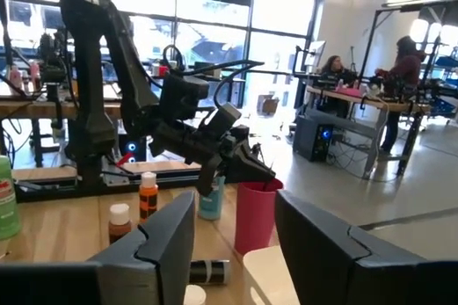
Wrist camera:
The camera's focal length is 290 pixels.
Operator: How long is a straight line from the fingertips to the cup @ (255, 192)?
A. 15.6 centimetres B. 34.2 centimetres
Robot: B.
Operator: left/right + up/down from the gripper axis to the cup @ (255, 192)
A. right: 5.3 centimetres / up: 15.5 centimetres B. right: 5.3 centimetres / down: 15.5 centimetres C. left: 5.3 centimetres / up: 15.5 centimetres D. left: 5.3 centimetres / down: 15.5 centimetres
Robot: B.
